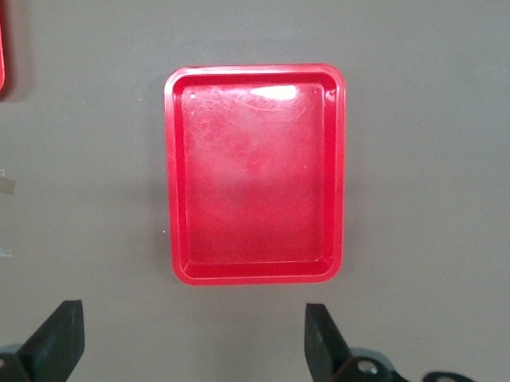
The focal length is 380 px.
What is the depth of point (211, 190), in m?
0.598
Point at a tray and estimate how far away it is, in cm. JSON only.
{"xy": [255, 133], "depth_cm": 58.4}
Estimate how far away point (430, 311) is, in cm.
62.6
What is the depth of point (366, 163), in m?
0.591
